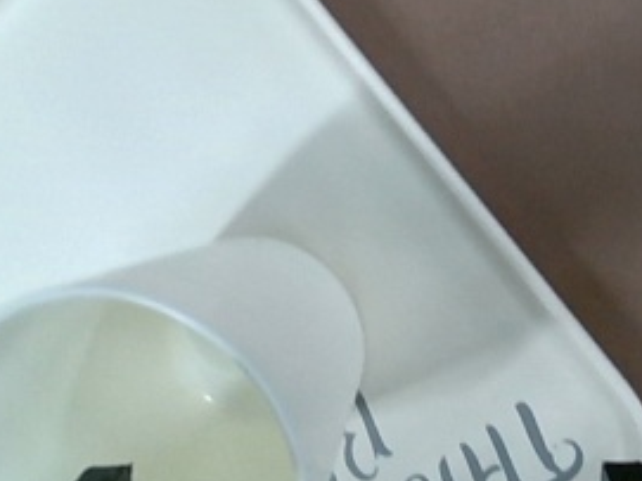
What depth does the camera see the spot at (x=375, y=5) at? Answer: 23 cm
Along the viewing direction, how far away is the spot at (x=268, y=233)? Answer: 25 cm
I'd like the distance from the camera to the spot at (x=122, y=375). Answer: 23 cm
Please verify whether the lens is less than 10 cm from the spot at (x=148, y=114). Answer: Nope
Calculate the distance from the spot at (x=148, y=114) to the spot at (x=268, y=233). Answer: 4 cm
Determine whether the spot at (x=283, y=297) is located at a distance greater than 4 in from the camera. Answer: Yep
